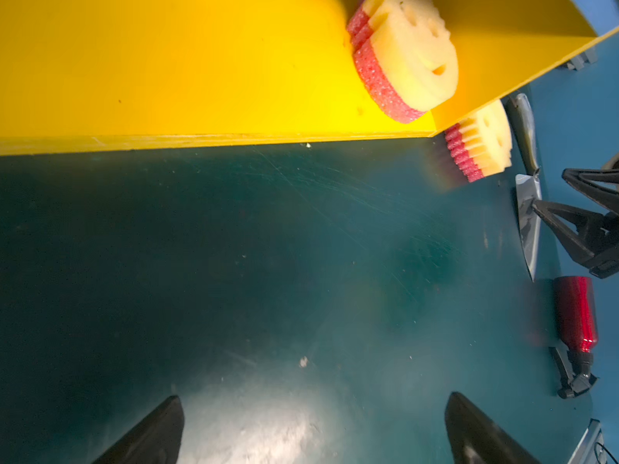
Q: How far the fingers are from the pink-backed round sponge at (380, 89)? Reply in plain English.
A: The gap between the jaw tips and the pink-backed round sponge at (380, 89) is about 220 millimetres.
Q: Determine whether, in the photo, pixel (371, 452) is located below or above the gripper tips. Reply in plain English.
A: In the photo, pixel (371, 452) is below the gripper tips.
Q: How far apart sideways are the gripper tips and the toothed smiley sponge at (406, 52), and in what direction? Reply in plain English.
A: The lateral move that lines the hand up with the toothed smiley sponge at (406, 52) is 70 millimetres to the right.
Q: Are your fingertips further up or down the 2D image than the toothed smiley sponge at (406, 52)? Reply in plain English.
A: The fingertips are further down in the 2D image.
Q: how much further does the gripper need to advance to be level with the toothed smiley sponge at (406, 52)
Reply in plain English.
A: The gripper's remaining advance to be level with the toothed smiley sponge at (406, 52) is 168 millimetres.
